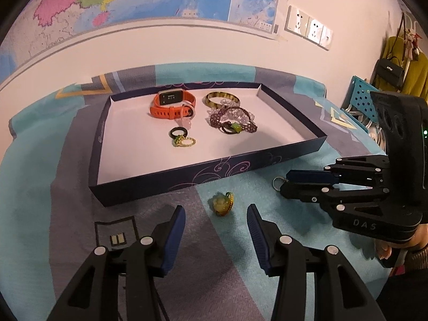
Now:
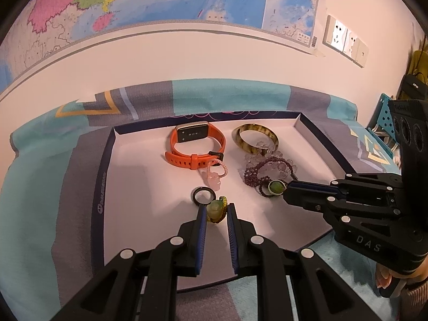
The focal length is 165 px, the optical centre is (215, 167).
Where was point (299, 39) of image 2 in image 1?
[261, 27]
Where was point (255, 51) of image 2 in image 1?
[222, 39]
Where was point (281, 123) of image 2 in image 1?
[244, 92]
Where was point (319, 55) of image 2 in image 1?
[281, 40]
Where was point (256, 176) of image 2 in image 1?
[219, 121]
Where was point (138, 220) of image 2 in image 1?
[128, 150]
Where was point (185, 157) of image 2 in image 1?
[164, 108]
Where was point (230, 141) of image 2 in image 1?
[200, 103]
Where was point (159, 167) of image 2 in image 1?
[145, 119]
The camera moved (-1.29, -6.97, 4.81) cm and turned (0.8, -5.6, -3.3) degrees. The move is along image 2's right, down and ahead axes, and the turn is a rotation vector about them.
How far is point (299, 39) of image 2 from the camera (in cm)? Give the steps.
Same point in image 1: (261, 27)
Lens distortion: too large to triangulate
Depth by eye ≈ 23.6 cm
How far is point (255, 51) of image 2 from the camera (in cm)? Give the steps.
Same point in image 1: (222, 39)
Lens distortion: too large to triangulate
Depth by eye ≈ 24.9 cm
